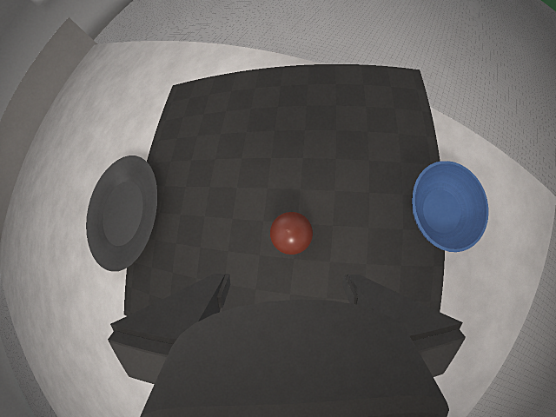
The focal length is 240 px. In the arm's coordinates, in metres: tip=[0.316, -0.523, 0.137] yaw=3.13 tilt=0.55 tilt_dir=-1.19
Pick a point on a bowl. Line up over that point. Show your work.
Bowl: pixel (450, 206)
Spot straight below the gripper: (310, 271)
Offset right in the picture ≈ 0.164 m
Offset up in the picture ≈ 0.063 m
Picture right, in the arm's axes = (cos(yaw), sin(yaw)) = (cos(3.13), sin(3.13)) = (-1.000, 0.012)
Picture up, in the arm's axes = (-sin(yaw), cos(yaw)) = (-0.012, -1.000)
Move = offset right × picture right + offset up × picture up = 0.164 × (-1.000, 0.012) + 0.063 × (-0.012, -1.000) = (-0.165, -0.061) m
Goal = tip + move = (0.316, -0.523) + (-0.165, -0.061) = (0.151, -0.584) m
Length of the move = √((-0.165)² + (-0.061)²) = 0.176 m
Lined up before the move (within 0.02 m)? 0.176 ≥ 0.02, so no
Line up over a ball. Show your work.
Ball: pixel (291, 233)
Spot straight below the gripper: (310, 271)
Offset right in the picture ≈ -0.012 m
Offset up in the picture ≈ 0.037 m
Picture right, in the arm's axes = (cos(yaw), sin(yaw)) = (cos(3.13), sin(3.13)) = (-1.000, 0.012)
Picture up, in the arm's axes = (-sin(yaw), cos(yaw)) = (-0.012, -1.000)
Move = offset right × picture right + offset up × picture up = -0.012 × (-1.000, 0.012) + 0.037 × (-0.012, -1.000) = (0.012, -0.037) m
Goal = tip + move = (0.316, -0.523) + (0.012, -0.037) = (0.328, -0.560) m
Length of the move = √(0.012² + (-0.037)²) = 0.039 m
Lined up before the move (within 0.02 m)? 0.039 ≥ 0.02, so no
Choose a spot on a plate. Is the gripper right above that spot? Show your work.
Plate: pixel (122, 213)
Spot straight below the gripper: (310, 271)
Offset right in the picture ≈ -0.290 m
Offset up in the picture ≈ 0.074 m
Picture right, in the arm's axes = (cos(yaw), sin(yaw)) = (cos(3.13), sin(3.13)) = (-1.000, 0.012)
Picture up, in the arm's axes = (-sin(yaw), cos(yaw)) = (-0.012, -1.000)
Move = offset right × picture right + offset up × picture up = -0.290 × (-1.000, 0.012) + 0.074 × (-0.012, -1.000) = (0.289, -0.077) m
Goal = tip + move = (0.316, -0.523) + (0.289, -0.077) = (0.605, -0.600) m
Length of the move = √(0.289² + (-0.077)²) = 0.299 m
Lined up (within 0.02 m)? 0.299 ≥ 0.02, so no
